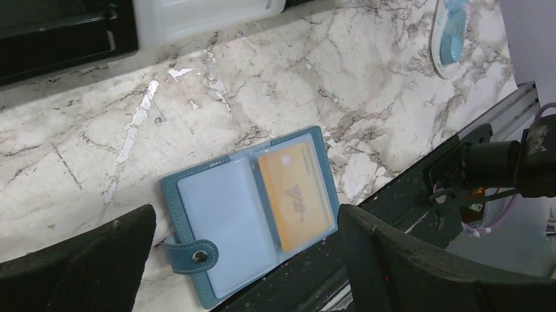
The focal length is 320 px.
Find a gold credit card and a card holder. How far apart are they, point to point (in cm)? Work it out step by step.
Gold credit card: pixel (289, 164), depth ≈ 27.2 cm
Card holder: pixel (251, 202), depth ≈ 25.3 cm
Offset in the image plane ≈ 4.5 cm
Depth offset = 27.2 − 25.3 = 1.9 cm
Distance = √(offset in the image plane² + depth offset²) = √(4.5² + 1.9²) = 4.9 cm
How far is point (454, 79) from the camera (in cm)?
45.1
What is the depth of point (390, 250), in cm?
9.2
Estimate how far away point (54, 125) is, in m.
0.189
